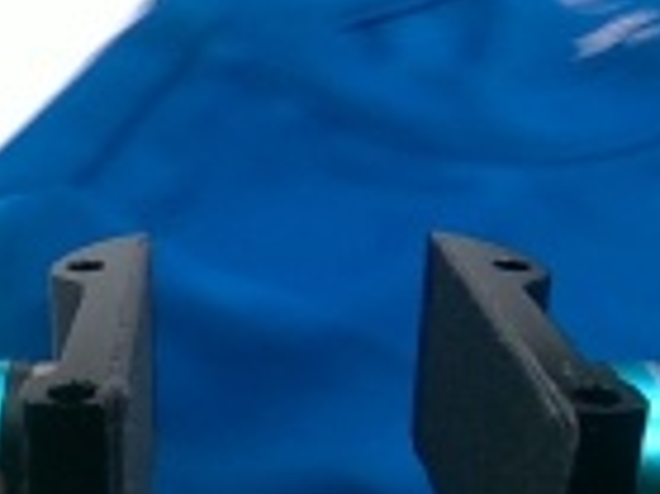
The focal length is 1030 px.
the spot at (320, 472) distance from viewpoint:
12.2 cm
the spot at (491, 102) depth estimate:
18.2 cm
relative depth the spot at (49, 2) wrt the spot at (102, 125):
2.5 cm
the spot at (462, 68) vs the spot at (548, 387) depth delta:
10.6 cm
